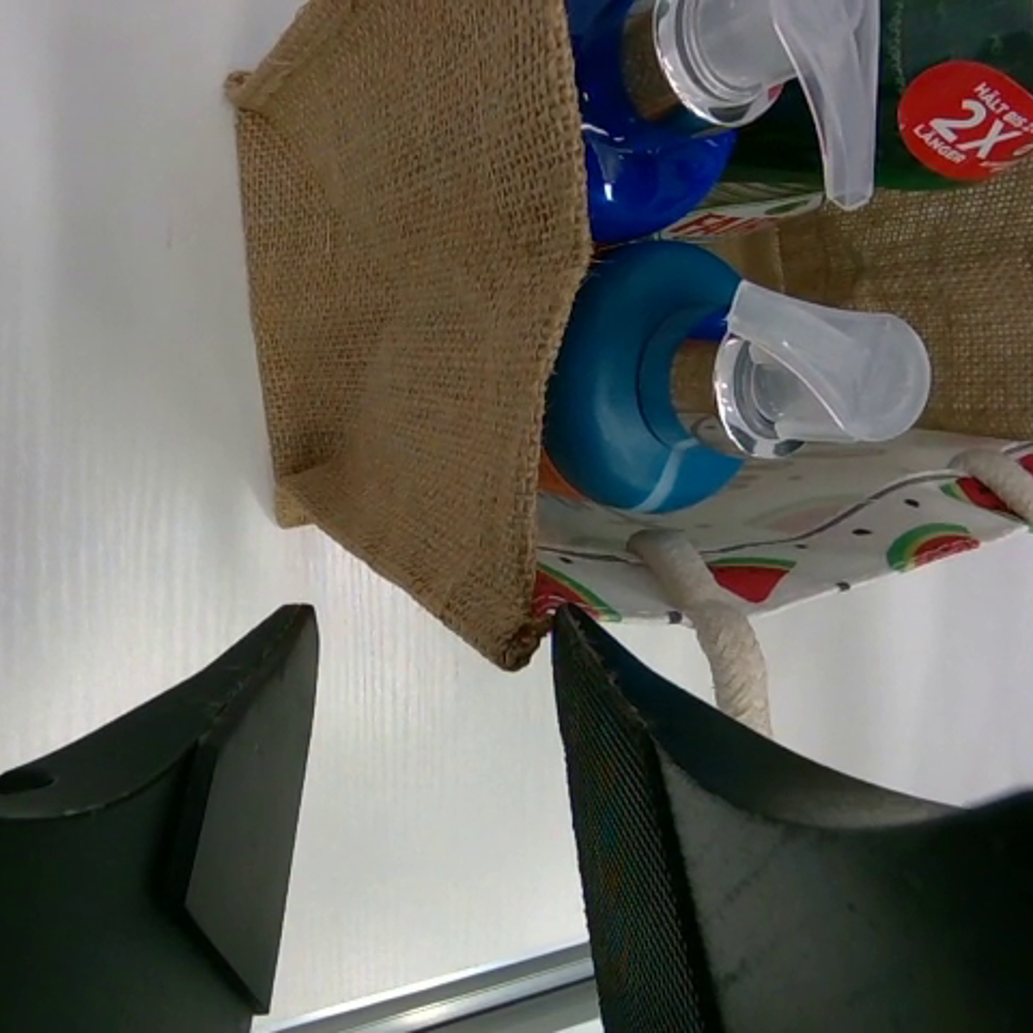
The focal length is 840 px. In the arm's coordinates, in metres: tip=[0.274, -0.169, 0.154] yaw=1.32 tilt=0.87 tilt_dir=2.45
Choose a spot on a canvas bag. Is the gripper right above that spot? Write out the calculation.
Canvas bag: at (414, 151)
Where the gripper would land: (244, 539)
Gap right in the image ≈ 0.014 m
Gap up in the image ≈ 0.092 m
Image right, in the arm's axes = (cos(yaw), sin(yaw)) = (cos(1.32), sin(1.32)) = (0.248, 0.969)
Image up, in the arm's axes = (-sin(yaw), cos(yaw)) = (-0.969, 0.248)
Move = gap right × image right + gap up × image up = 0.014 × (0.248, 0.969) + 0.092 × (-0.969, 0.248) = (-0.086, 0.036) m
Target = tip + move = (0.274, -0.169) + (-0.086, 0.036) = (0.188, -0.133) m
Length of the move = √((-0.086)² + 0.036²) = 0.093 m
Lined up (within 0.02 m)? 0.093 ≥ 0.02, so no
